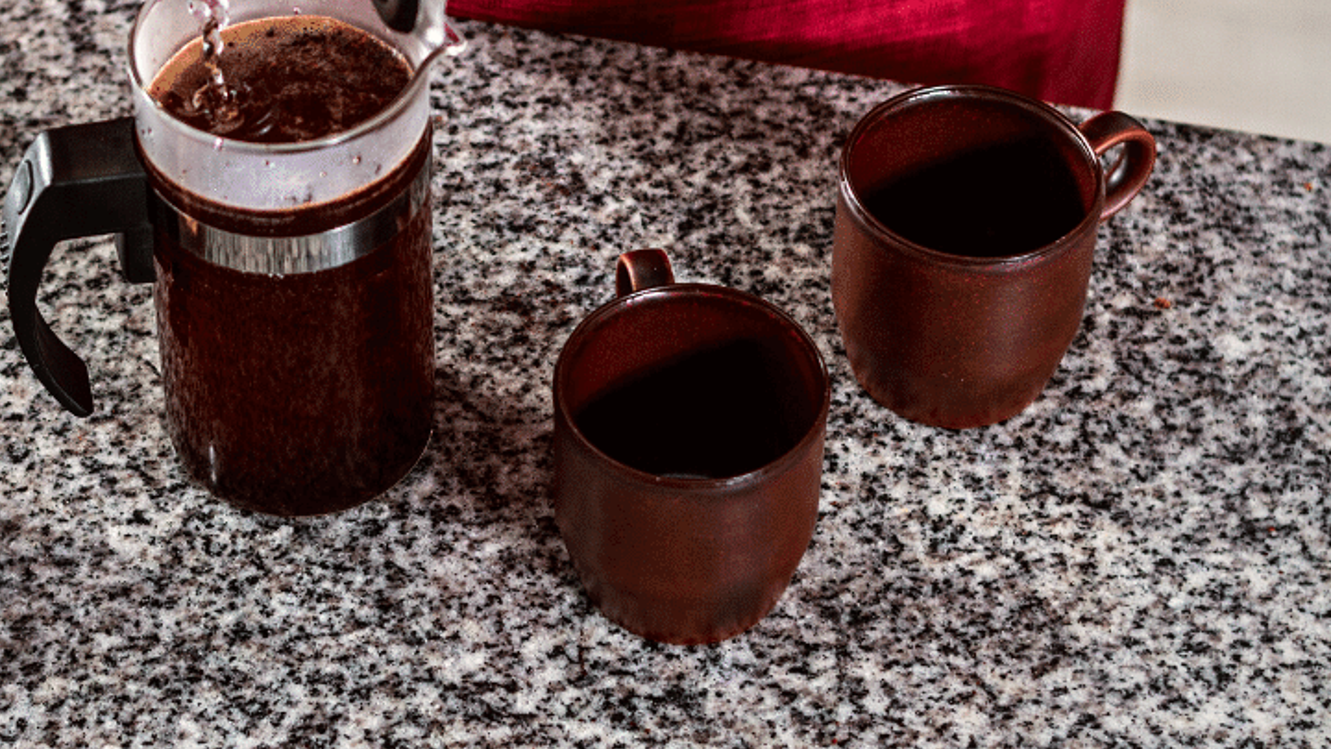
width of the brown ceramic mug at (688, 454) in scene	7.0 cm
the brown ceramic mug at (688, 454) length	10.2 cm
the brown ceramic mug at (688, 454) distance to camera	77.6 cm
